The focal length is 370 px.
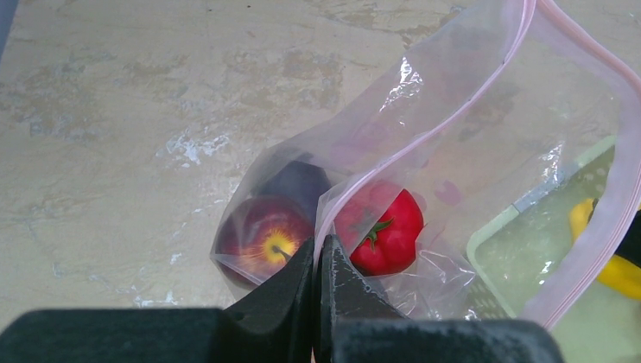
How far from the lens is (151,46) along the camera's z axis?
45.8 centimetres

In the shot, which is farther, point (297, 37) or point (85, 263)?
point (297, 37)

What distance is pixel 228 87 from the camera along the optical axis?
442 mm

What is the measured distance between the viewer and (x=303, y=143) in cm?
40.4

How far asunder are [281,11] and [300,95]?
12.7 cm

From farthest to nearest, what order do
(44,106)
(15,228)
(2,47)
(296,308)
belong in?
(2,47)
(44,106)
(15,228)
(296,308)

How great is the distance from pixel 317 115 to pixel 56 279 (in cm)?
30.9

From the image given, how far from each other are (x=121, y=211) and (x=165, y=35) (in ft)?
0.731

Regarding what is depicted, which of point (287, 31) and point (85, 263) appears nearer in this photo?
point (85, 263)

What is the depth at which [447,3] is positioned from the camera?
0.494 m

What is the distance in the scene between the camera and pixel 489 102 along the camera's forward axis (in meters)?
0.445

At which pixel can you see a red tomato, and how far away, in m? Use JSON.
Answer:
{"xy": [386, 228], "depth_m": 0.279}

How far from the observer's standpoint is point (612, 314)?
14.26 inches

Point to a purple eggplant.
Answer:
(298, 185)

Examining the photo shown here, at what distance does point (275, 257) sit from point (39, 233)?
277 millimetres

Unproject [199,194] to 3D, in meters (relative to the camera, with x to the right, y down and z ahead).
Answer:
(-0.127, 0.013, 0.400)

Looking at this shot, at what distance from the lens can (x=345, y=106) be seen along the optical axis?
0.437 meters

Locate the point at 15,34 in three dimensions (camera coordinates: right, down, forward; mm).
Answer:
(-360, -175, 458)

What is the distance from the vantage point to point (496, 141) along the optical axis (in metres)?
0.428
